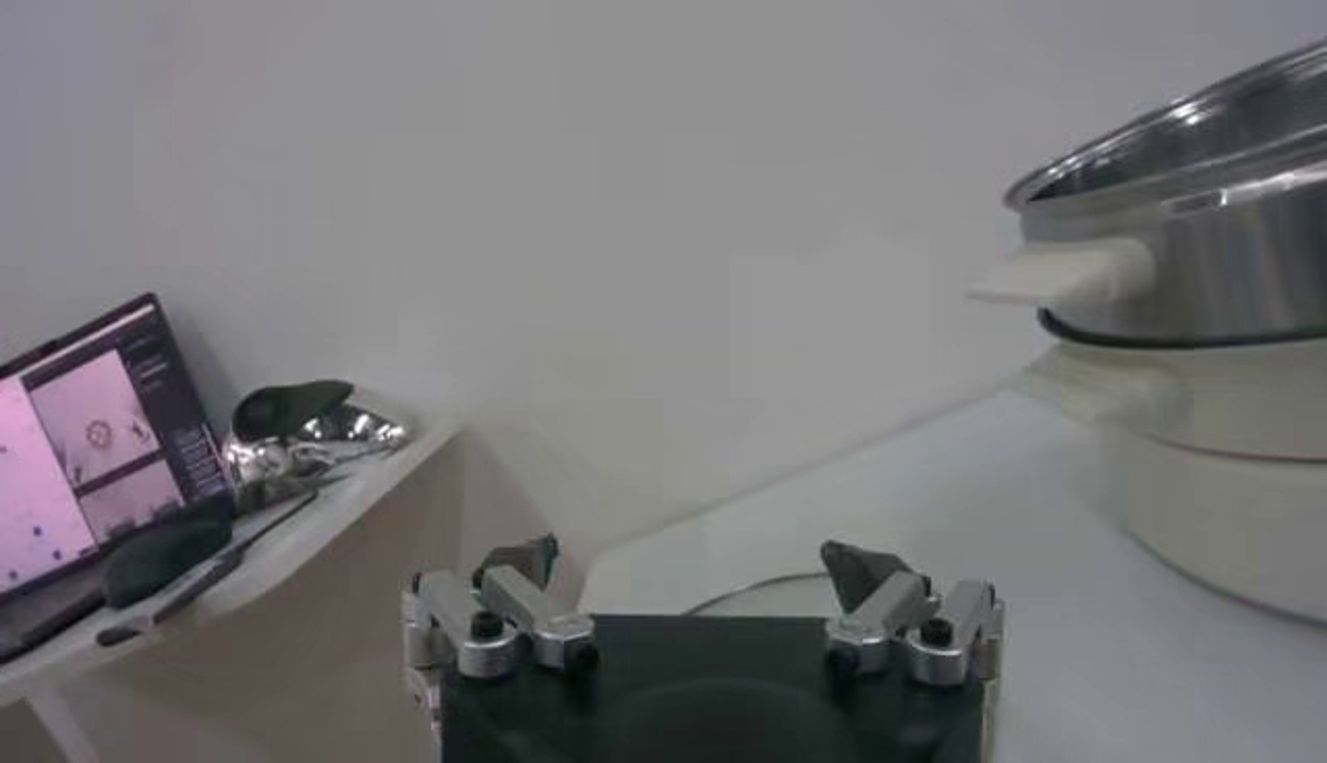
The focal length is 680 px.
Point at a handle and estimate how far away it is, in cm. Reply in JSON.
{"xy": [1089, 274], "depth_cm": 27.8}
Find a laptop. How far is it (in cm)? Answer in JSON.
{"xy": [113, 467], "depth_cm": 78.8}
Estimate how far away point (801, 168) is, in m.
0.67
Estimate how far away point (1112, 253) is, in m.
0.28
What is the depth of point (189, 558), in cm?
53.1
